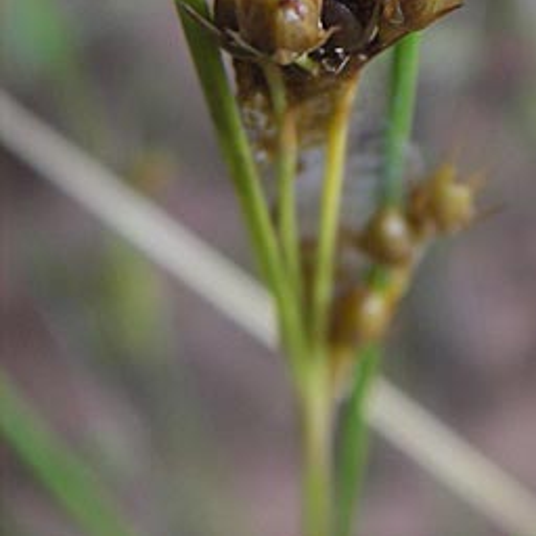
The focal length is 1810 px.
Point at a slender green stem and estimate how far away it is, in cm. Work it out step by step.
Position in the image: (331, 208)
Opposite edges: (315, 344), (350, 80)
Apparent span = √((350 - 315)² + (344 - 80)²) = 266 px
Real span ≈ 1.1 cm
Distance from the camera = focal length · real span / apparent span = 1810 · 1.1 / 266 = 7.5 cm
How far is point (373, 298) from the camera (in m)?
0.085
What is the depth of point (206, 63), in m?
0.066
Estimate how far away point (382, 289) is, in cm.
8.7
